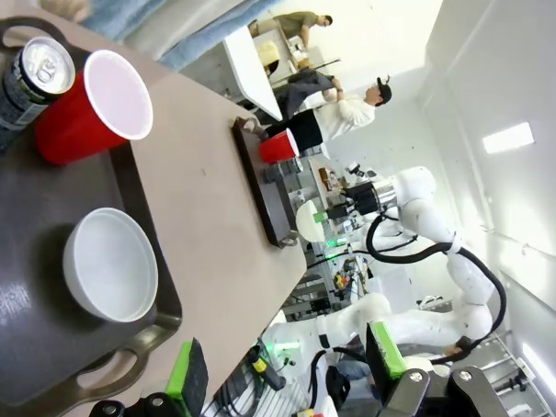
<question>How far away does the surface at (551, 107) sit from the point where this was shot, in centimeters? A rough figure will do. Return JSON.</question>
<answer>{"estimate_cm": 178}</answer>
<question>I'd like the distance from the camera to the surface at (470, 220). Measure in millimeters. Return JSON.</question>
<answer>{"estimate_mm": 3933}</answer>
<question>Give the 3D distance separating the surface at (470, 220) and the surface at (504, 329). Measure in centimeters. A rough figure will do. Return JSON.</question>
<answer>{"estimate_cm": 151}</answer>
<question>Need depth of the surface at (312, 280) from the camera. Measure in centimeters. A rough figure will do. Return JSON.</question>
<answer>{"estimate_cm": 293}</answer>
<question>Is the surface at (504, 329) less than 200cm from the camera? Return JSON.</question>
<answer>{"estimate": false}</answer>
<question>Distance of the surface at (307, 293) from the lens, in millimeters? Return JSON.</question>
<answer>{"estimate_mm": 2928}</answer>
